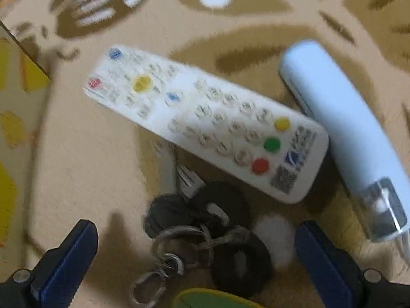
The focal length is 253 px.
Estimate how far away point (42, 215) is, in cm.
14.0
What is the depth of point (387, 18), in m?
0.138
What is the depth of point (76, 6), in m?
0.216
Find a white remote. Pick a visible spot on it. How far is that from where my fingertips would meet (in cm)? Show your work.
Where the fingertips would meet: pixel (198, 221), depth ≈ 12.9 cm
White remote: pixel (206, 121), depth ≈ 12.3 cm
Ahead = object depth − fingertip depth = 12.3 − 12.9 = -0.6 cm
Right of the fingertips ≈ 0.4 cm
Down from the fingertips ≈ -5.1 cm
Distance = √(ahead² + right² + down²) = √((-0.6)² + 0.4² + (-5.1)²) = 5.2 cm
